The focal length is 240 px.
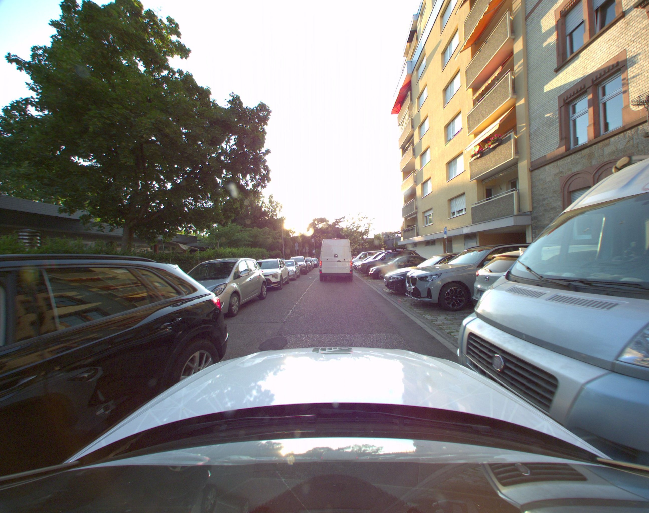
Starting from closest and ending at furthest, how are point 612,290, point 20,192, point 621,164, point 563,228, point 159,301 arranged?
point 612,290 < point 159,301 < point 563,228 < point 621,164 < point 20,192

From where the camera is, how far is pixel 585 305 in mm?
1604

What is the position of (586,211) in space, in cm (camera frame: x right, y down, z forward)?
(253, -43, 239)

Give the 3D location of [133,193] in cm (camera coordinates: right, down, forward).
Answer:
(-635, -197, 787)

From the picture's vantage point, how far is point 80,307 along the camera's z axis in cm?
238

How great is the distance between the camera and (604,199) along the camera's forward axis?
232cm

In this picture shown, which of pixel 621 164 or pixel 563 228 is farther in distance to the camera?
pixel 621 164

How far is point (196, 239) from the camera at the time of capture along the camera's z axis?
81.8 ft

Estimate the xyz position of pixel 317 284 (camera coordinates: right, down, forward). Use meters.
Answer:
(-0.62, 1.58, 13.16)

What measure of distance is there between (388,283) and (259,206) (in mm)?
43251

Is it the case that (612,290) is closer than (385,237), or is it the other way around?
(612,290)

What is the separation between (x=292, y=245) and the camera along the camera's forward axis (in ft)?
146

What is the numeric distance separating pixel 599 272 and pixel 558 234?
826mm

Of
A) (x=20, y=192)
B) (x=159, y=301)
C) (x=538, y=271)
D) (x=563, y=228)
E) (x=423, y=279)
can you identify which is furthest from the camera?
(x=20, y=192)

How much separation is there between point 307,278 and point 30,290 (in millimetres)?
15805

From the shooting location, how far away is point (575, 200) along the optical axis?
2.74m

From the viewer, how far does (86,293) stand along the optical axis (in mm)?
2460

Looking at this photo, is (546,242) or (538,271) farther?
(546,242)

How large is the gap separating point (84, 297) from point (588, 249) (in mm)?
4625

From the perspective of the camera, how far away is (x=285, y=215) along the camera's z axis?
222 ft

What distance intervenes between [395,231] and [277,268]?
6117 centimetres

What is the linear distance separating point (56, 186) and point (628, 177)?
15550mm

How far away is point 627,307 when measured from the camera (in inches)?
55.4
